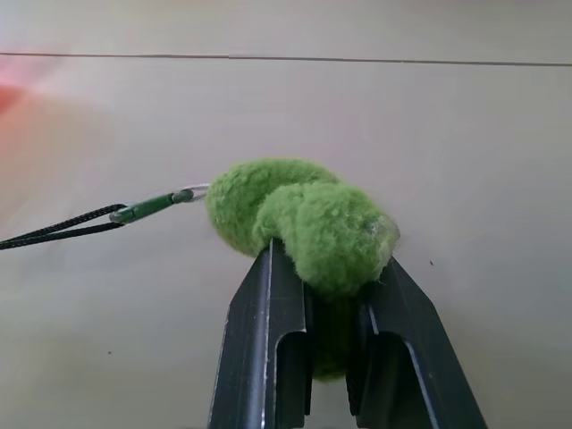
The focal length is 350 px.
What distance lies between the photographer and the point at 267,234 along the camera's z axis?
0.08 m

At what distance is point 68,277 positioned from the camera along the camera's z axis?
0.405ft

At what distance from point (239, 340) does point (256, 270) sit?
0.02 m

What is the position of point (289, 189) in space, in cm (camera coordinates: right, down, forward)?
(0.2, -0.6, 8.2)

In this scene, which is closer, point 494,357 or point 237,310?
point 237,310

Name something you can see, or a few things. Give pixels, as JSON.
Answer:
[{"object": "small green clip", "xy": [147, 208]}]

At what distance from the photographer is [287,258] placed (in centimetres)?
7.3

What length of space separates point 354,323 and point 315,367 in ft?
0.04

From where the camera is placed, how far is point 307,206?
0.07 metres

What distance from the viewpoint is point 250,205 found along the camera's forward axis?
3.49 inches

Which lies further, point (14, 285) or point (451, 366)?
point (14, 285)

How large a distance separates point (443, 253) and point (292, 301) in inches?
2.75

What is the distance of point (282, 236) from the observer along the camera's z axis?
0.08m

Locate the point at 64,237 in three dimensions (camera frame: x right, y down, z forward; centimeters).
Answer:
(-8.1, 0.9, 13.1)

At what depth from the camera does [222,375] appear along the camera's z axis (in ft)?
0.19

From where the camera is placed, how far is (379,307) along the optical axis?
63 mm

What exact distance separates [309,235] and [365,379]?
0.03 metres

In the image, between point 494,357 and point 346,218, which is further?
point 494,357
